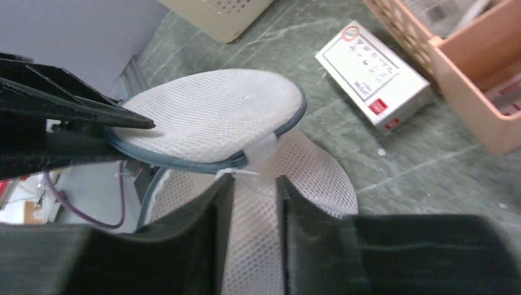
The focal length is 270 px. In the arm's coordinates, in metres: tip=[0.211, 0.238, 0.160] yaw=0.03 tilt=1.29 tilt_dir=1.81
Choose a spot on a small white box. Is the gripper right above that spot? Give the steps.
Small white box: at (387, 89)
Going straight down, the gripper lands at: (321, 199)
Gap right in the image ≈ 0.057 m
Gap up in the image ≈ 0.097 m
Image right, in the arm's axes = (cos(yaw), sin(yaw)) = (cos(0.03), sin(0.03)) = (1.000, 0.030)
Image up, in the arm's axes = (-sin(yaw), cos(yaw)) = (-0.030, 1.000)
Move = gap right × image right + gap up × image up = 0.057 × (1.000, 0.030) + 0.097 × (-0.030, 1.000) = (0.054, 0.099) m
Target = tip + move = (0.211, 0.238) + (0.054, 0.099) = (0.265, 0.337) m
Length of the move = √(0.054² + 0.099²) = 0.113 m
Lined up (within 0.02 m)? 0.113 ≥ 0.02, so no
